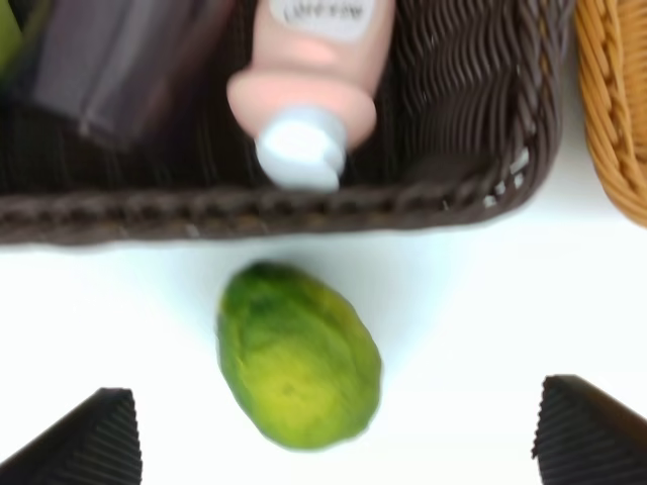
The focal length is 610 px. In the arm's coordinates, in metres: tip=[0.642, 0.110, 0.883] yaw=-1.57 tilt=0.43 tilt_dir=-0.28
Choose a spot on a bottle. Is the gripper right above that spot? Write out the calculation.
Bottle: pixel (301, 98)
Going straight down, the gripper lands at: (306, 334)
Offset right in the image ≈ -0.004 m
Offset up in the image ≈ 0.074 m
Image right, in the arm's axes = (cos(yaw), sin(yaw)) = (cos(-1.57), sin(-1.57)) = (0.001, -1.000)
Image up, in the arm's axes = (-sin(yaw), cos(yaw)) = (1.000, 0.001)
Move = offset right × image right + offset up × image up = -0.004 × (0.001, -1.000) + 0.074 × (1.000, 0.001) = (0.074, 0.004) m
New position = tip + move = (0.642, 0.110) + (0.074, 0.004) = (0.716, 0.114) m
Distance to move = √(0.074² + 0.004²) = 0.074 m
Lined up (within 0.02 m)? 0.074 ≥ 0.02, so no
